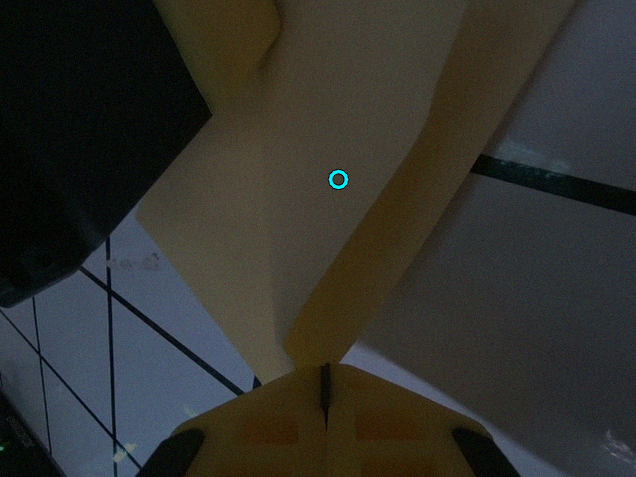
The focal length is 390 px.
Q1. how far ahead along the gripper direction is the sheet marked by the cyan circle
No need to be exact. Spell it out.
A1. twenty-four millimetres

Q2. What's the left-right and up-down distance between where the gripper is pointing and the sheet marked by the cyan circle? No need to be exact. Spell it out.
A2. right: three millimetres, then up: forty-four millimetres

